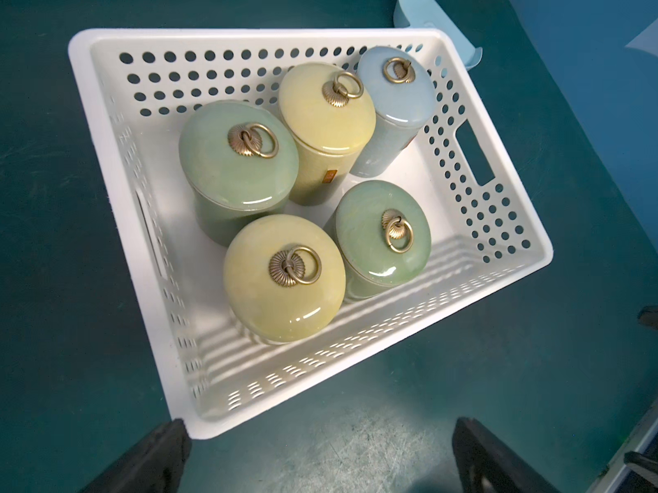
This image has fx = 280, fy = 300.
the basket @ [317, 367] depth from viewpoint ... 7.1 in
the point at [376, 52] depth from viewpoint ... 10.1 in
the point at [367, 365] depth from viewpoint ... 10.3 in
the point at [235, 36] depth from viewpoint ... 9.0 in
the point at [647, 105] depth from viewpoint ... 18.2 in
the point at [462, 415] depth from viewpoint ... 10.9 in
